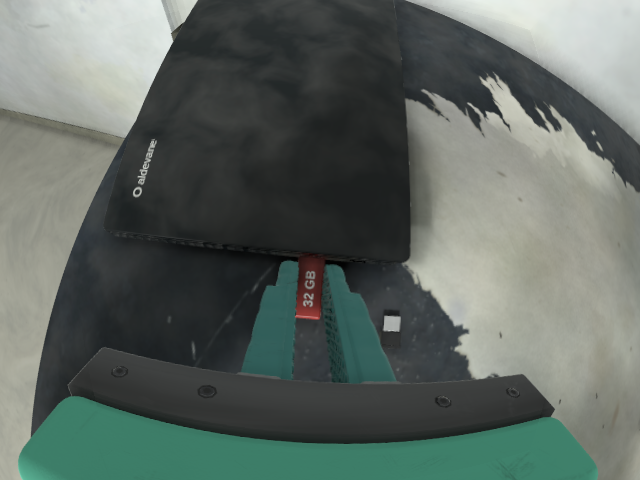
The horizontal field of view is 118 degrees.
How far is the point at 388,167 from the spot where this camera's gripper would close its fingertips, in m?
0.100

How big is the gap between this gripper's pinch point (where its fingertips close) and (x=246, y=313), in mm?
50

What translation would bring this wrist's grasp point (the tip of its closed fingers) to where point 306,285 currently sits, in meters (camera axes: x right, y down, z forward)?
(-0.002, 0.003, -0.002)

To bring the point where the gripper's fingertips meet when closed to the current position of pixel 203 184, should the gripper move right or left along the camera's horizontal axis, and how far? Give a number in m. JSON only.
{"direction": "left", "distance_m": 0.076}

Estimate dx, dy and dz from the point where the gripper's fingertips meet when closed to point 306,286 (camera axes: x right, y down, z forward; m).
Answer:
(-0.002, 0.004, -0.003)

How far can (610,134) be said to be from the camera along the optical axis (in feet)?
1.004

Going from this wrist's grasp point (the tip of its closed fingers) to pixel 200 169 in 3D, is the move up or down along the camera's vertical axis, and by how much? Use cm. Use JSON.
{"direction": "up", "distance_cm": 7.8}

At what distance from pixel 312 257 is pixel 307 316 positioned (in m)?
0.040

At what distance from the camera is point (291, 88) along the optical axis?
0.234 meters

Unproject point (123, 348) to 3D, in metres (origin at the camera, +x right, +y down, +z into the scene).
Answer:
(-0.147, 0.081, 0.191)

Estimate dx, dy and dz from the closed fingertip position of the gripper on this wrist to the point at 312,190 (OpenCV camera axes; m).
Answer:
(0.001, -0.061, 0.006)

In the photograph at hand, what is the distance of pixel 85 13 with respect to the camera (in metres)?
0.376

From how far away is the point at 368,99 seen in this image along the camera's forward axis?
0.238m

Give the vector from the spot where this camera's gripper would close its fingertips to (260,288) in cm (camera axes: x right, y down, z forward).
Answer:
(-3.5, 0.7, 0.6)

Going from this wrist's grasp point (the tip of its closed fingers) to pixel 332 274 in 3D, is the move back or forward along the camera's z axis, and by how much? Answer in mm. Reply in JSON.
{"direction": "back", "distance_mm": 20}

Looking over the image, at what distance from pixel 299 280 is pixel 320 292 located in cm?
1.6

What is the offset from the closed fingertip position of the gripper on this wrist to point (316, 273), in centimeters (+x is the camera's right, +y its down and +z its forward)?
(0.4, -0.4, 0.0)

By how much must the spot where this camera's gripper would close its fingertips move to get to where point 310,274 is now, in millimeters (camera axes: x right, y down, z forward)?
(0, -4, 0)

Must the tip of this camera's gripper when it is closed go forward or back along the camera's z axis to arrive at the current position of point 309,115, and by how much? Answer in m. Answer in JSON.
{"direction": "forward", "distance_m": 0.022}

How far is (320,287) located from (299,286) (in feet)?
0.046
